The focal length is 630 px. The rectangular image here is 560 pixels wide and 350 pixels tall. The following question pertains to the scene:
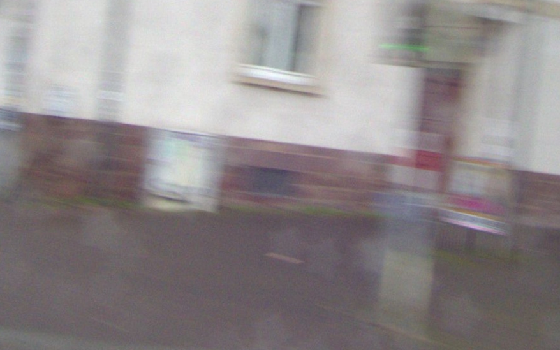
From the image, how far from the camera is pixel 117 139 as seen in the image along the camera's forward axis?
27.9ft

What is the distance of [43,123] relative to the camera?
26.4 ft

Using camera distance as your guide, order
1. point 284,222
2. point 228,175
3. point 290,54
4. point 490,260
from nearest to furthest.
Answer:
point 490,260 < point 284,222 < point 228,175 < point 290,54

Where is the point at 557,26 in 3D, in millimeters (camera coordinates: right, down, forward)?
(5156, -2650, 11315)

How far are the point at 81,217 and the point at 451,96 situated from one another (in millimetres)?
7080

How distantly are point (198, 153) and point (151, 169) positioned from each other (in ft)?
2.22

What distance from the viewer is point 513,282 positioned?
730 cm

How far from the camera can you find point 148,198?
8768 millimetres

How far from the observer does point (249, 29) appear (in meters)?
9.18

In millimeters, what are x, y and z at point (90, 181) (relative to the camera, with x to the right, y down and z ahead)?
(-2473, 75, 8419)

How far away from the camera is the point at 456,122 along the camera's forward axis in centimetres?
1168

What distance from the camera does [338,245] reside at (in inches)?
315

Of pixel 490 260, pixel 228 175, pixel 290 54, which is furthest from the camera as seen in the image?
pixel 290 54

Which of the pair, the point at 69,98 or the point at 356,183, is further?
the point at 356,183

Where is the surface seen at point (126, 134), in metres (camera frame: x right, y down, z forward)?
(-2.05, -0.53, 8.58)

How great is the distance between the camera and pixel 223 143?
9.21 meters

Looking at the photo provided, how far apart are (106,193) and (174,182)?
88 cm

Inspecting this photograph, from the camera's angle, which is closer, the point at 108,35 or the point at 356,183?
the point at 108,35

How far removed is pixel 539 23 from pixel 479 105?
5.86 ft

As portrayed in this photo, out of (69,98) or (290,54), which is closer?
(69,98)

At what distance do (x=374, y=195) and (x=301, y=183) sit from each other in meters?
1.35

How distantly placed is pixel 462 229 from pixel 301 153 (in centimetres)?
286

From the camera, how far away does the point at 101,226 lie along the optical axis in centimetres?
741
